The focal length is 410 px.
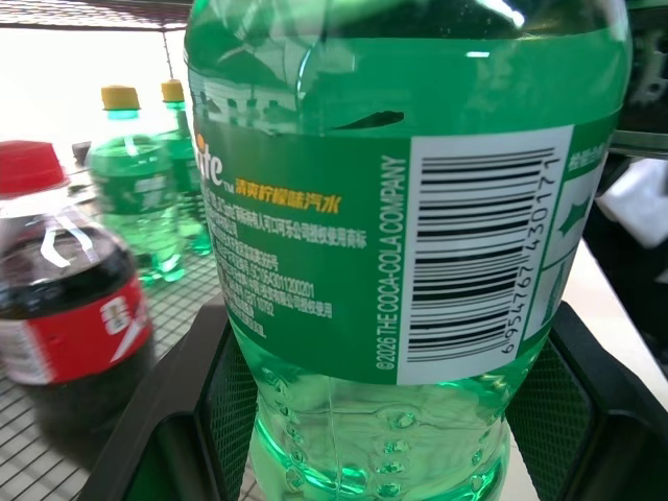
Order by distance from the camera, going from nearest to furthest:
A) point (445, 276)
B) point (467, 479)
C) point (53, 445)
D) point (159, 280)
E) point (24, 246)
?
point (445, 276) → point (467, 479) → point (24, 246) → point (53, 445) → point (159, 280)

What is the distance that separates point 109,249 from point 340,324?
15.7 centimetres

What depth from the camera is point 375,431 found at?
6.6cm

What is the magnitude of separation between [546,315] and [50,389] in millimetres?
194

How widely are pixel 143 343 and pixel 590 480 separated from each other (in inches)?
7.29

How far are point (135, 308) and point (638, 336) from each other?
1.117 ft

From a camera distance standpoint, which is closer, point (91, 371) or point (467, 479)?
point (467, 479)

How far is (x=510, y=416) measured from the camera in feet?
0.262

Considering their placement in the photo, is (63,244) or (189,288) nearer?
(63,244)

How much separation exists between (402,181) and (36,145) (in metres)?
0.171

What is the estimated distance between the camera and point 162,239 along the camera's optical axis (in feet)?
1.080

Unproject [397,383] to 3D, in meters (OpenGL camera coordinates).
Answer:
(0.009, -0.019, -0.059)

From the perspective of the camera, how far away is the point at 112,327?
0.578 feet

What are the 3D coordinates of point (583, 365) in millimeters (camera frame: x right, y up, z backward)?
(39, -18, -63)

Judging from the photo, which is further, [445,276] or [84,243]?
[84,243]

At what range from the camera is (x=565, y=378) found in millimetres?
65

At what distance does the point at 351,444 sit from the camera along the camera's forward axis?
6.8cm

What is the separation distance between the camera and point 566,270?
6.0 centimetres

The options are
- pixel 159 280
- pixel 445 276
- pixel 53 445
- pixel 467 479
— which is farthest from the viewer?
pixel 159 280

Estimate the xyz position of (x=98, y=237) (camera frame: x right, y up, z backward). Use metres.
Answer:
(-0.101, 0.007, -0.177)

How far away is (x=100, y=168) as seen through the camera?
0.295m

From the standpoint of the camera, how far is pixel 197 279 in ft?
1.181
